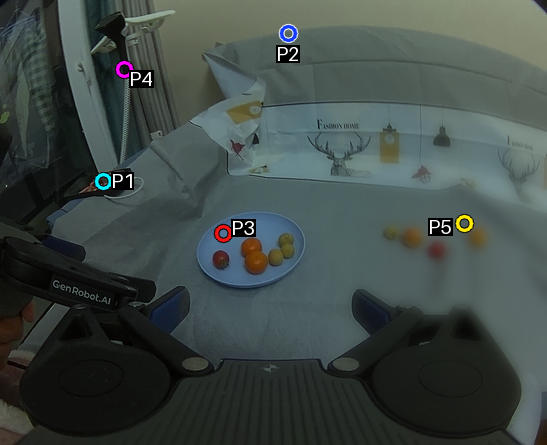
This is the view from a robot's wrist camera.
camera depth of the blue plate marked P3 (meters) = 0.504
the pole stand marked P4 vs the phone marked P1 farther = pole stand
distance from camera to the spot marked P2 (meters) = 0.611
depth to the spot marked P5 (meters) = 0.439
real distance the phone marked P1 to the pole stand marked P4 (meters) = 0.546
